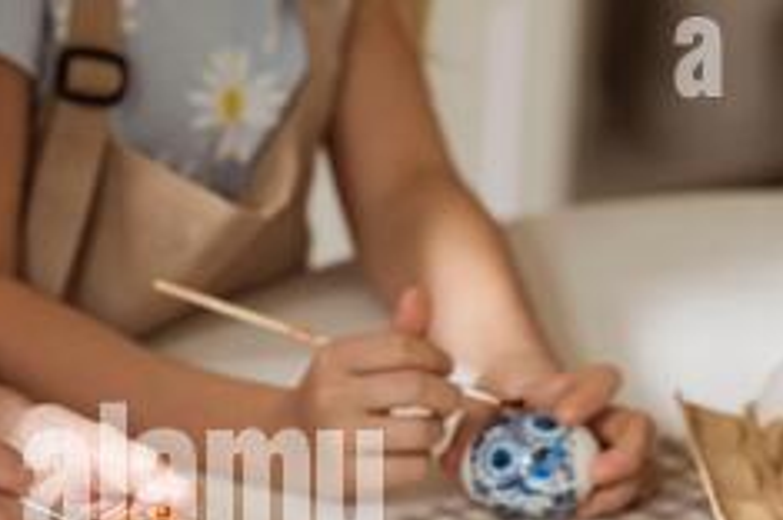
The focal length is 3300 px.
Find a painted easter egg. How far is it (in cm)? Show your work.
Location: (531, 468)
Edges: (464, 468), (591, 471)
Apparent span = √((591 - 464)² + (471 - 468)²) = 127 px
Real span ≈ 5.2 cm
Distance = focal length × real span / apparent span = 3300 × 5.2 / 127 = 135.1 cm
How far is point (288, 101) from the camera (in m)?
1.58
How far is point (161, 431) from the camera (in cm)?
144.2
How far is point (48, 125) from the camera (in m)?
1.51
